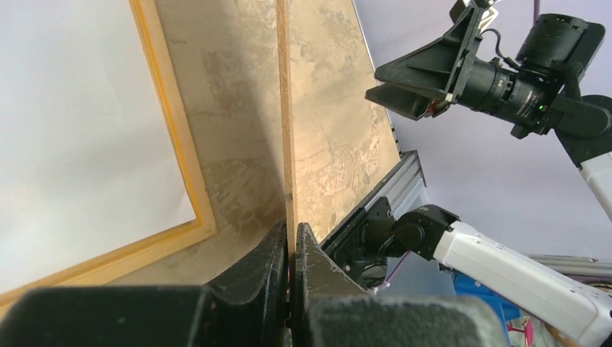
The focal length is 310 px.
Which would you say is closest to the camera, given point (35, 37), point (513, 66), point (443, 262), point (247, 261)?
point (247, 261)

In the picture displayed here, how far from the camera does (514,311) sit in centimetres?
90.2

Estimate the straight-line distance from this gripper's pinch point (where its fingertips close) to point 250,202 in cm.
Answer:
24.2

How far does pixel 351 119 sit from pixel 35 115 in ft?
1.448

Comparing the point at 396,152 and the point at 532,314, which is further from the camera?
the point at 396,152

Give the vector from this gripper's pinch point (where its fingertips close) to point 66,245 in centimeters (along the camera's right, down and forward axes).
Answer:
(-18.7, 3.1, 9.5)

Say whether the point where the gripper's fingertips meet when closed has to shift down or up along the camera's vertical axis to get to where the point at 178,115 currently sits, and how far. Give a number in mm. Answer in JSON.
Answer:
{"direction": "up", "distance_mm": 87}

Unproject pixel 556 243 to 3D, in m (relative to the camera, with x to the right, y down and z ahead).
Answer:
(0.519, 0.143, 0.648)

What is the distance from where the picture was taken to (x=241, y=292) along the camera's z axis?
6.9cm

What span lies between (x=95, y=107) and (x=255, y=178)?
0.183 m

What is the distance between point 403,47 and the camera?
0.656 m

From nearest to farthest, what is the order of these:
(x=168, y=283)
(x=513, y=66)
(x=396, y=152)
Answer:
1. (x=168, y=283)
2. (x=513, y=66)
3. (x=396, y=152)

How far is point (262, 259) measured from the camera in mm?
95

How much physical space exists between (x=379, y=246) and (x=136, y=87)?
397 mm

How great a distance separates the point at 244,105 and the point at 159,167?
0.134 metres

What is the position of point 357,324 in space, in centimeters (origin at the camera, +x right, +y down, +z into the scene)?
(0.5, 1.5, 3.1)

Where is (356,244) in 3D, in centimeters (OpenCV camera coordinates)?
(7.6, 11.5, 52.3)

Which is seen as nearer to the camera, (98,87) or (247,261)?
(247,261)

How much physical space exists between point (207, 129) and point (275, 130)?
0.336 ft

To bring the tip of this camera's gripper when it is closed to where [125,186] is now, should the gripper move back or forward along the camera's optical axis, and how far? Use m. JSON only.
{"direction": "forward", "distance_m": 0.132}

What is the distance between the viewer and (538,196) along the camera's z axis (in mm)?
630

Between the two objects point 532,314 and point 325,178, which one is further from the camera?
point 325,178

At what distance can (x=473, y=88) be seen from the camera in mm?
364

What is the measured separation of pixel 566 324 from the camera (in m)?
0.351

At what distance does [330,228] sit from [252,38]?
0.298 m

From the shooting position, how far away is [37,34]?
0.803ft

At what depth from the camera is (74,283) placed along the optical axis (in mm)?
236
